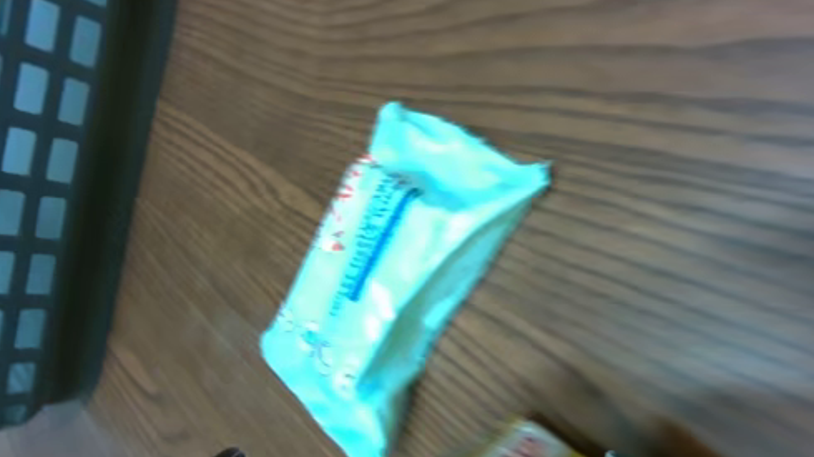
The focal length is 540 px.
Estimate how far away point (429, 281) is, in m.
0.190
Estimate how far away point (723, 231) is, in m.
0.156
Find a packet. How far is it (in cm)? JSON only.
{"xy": [434, 193], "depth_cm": 19.1}
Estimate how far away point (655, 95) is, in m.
0.171
